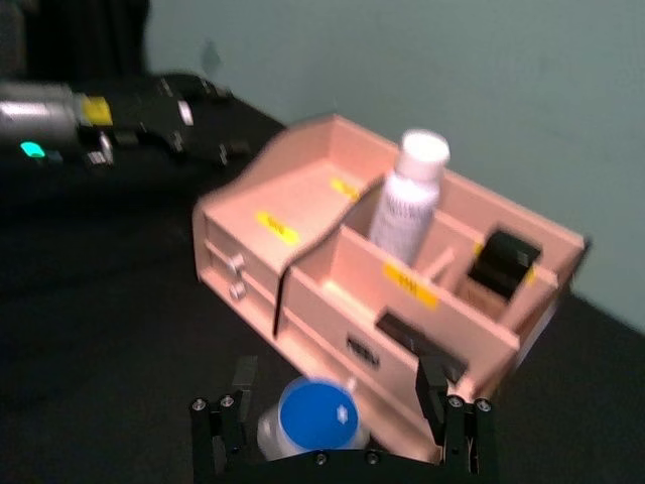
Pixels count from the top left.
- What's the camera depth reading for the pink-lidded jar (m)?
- I don't see a pink-lidded jar.
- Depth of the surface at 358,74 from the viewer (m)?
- 0.585 m
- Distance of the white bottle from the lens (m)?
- 0.290 m
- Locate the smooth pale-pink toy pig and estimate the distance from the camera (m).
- I can't see the smooth pale-pink toy pig here.
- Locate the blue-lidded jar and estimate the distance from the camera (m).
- 308,417, 0.257 m
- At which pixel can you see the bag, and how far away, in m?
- I can't spot any bag.
